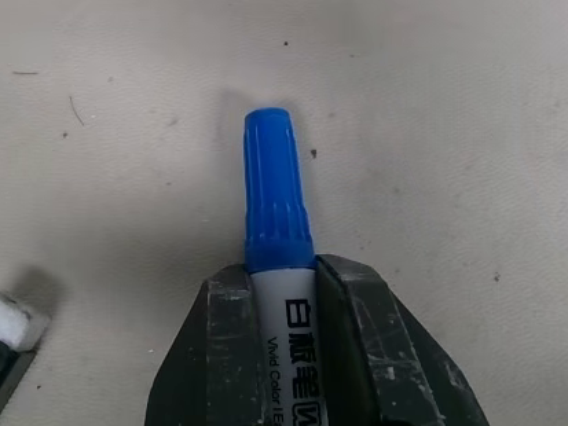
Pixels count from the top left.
pixel (380,69) camera distance:
13.4 centimeters.
depth excess of pixel (521,324) over pixel (400,319):
4.2 centimeters.
depth of pixel (41,131):
12.1 centimeters.
distance from camera to pixel (303,276):
9.7 centimeters.
lens-to-pixel (450,18) distance:
14.0 centimeters.
viewer distance to pixel (565,39):
14.3 centimeters.
straight-line distance pixel (303,276) to pixel (400,319):
2.3 centimeters.
